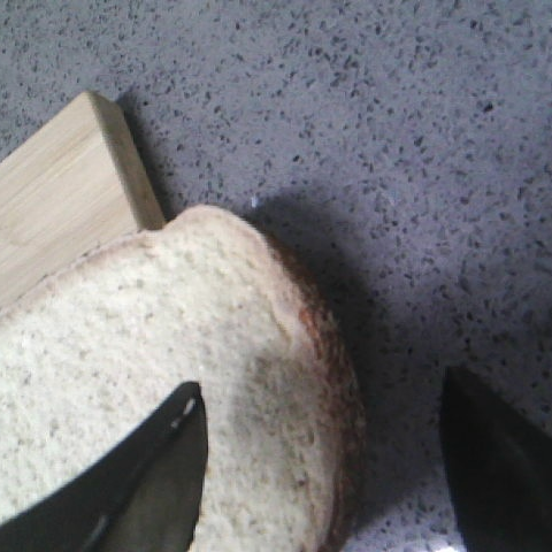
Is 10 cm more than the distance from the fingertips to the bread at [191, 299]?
yes

